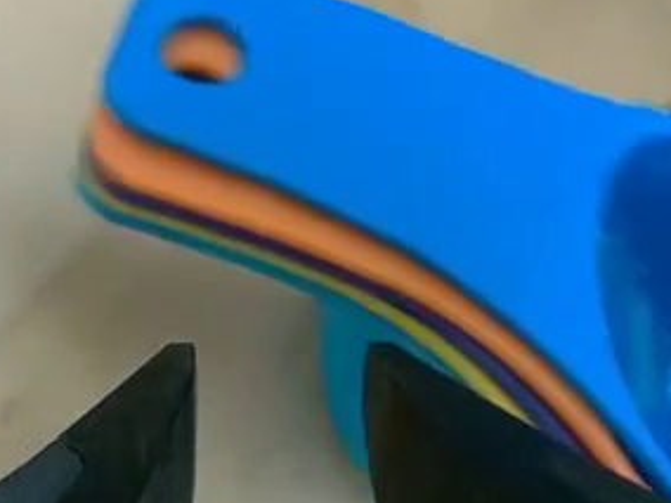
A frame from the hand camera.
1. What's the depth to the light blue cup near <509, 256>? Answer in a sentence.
It's about 0.111 meters away.
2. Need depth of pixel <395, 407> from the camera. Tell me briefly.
Roughly 0.093 meters from the viewpoint.
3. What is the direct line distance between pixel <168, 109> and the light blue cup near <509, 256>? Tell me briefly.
About 0.051 meters.
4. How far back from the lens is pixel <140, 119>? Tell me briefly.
Depth: 0.094 meters.
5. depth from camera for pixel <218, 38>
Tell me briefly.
Maybe 0.104 meters.
